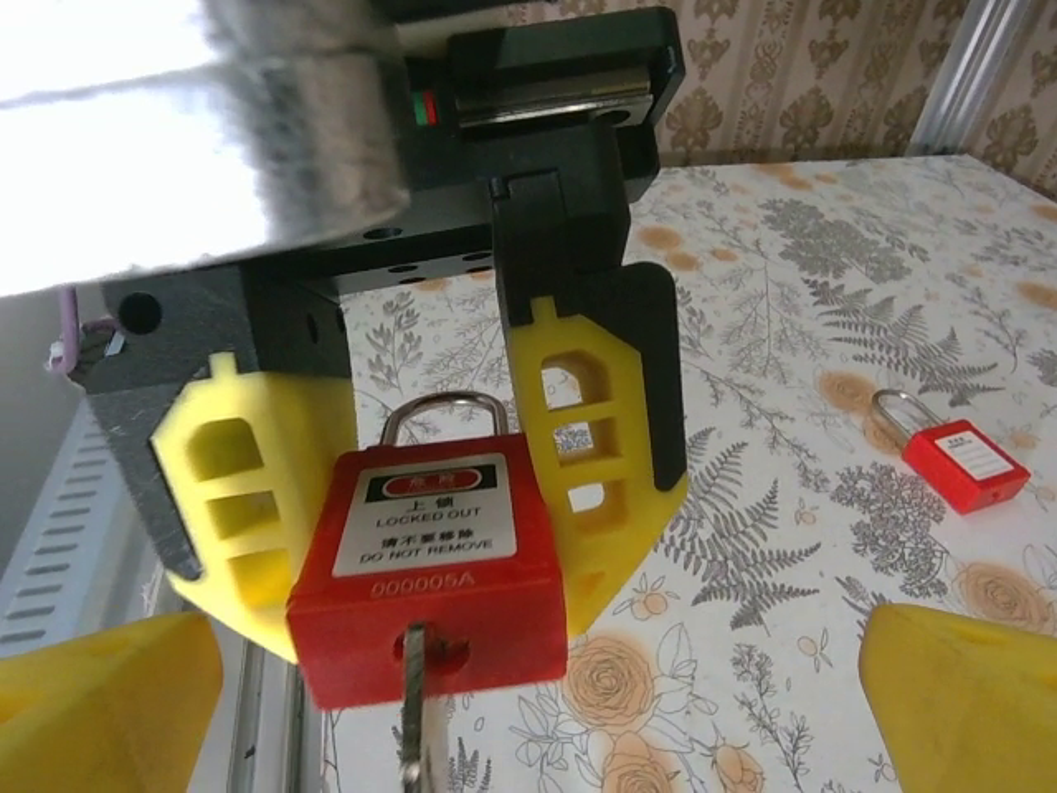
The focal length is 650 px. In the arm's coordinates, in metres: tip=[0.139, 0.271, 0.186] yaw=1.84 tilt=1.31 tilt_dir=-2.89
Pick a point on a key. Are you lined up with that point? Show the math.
Key: at (415, 712)
Going straight down, the gripper lands at: (541, 641)
Offset right in the picture ≈ -0.017 m
Offset up in the picture ≈ -0.012 m
Picture right, in the arm's axes = (cos(yaw), sin(yaw)) = (cos(1.84), sin(1.84)) = (-0.266, 0.964)
Picture up, in the arm's axes = (-sin(yaw), cos(yaw)) = (-0.964, -0.266)
Move = offset right × picture right + offset up × picture up = -0.017 × (-0.266, 0.964) + (-0.012) × (-0.964, -0.266) = (0.016, -0.013) m
New position = tip + move = (0.139, 0.271) + (0.016, -0.013) = (0.155, 0.258) m
Distance to move = √(0.016² + (-0.013)²) = 0.021 m
Lined up (within 0.02 m)? 0.021 ≥ 0.02, so no
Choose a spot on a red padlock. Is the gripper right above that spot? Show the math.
Red padlock: at (433, 570)
Going straight down, the gripper lands at: (541, 641)
Offset right in the picture ≈ -0.016 m
Offset up in the picture ≈ 0.006 m
Picture right, in the arm's axes = (cos(yaw), sin(yaw)) = (cos(1.84), sin(1.84)) = (-0.266, 0.964)
Picture up, in the arm's axes = (-sin(yaw), cos(yaw)) = (-0.964, -0.266)
Move = offset right × picture right + offset up × picture up = -0.016 × (-0.266, 0.964) + 0.006 × (-0.964, -0.266) = (-0.002, -0.017) m
New position = tip + move = (0.139, 0.271) + (-0.002, -0.017) = (0.137, 0.254) m
Distance to move = √((-0.002)² + (-0.017)²) = 0.017 m
Lined up (within 0.02 m)? 0.017 < 0.02, so yes
